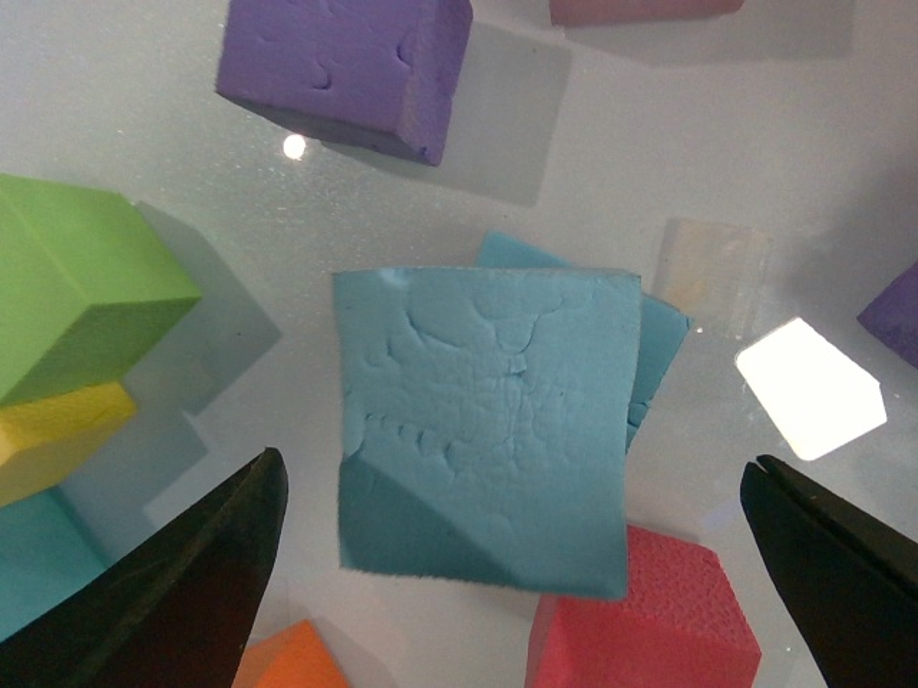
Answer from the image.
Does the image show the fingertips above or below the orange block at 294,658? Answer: above
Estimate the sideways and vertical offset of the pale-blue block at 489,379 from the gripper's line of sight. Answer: left: 0.1 inches, up: 0.5 inches
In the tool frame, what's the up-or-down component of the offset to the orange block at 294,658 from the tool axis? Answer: down: 6.3 inches
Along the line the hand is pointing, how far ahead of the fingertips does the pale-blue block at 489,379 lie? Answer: 0.5 inches
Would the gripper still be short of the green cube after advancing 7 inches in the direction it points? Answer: no
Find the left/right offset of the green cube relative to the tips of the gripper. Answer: left: 5.2 inches
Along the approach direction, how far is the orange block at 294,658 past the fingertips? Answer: 2.5 inches
